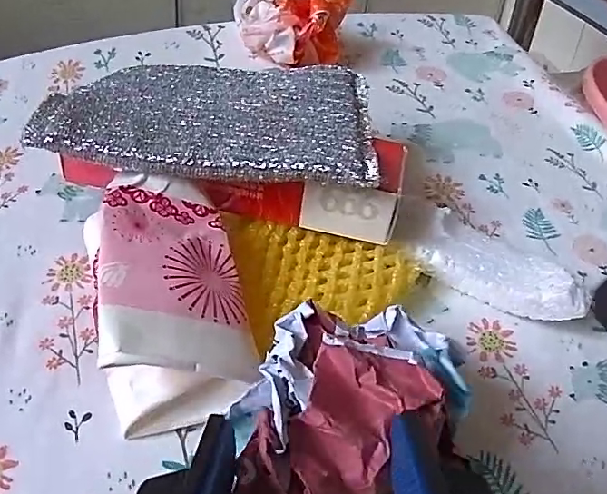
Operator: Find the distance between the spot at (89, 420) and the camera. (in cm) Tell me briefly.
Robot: The range from the camera to the spot at (89, 420) is 16.2 centimeters.
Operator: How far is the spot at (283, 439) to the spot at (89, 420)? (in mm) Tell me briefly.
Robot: The 3D distance between the spot at (283, 439) and the spot at (89, 420) comes to 79 millimeters.
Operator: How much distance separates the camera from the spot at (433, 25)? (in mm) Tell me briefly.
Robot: From the lens, the spot at (433, 25) is about 397 millimeters away.
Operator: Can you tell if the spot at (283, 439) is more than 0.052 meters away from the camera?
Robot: yes
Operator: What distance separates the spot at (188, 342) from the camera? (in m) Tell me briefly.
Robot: The spot at (188, 342) appears at a camera distance of 0.152 meters.
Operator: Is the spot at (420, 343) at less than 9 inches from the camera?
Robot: yes
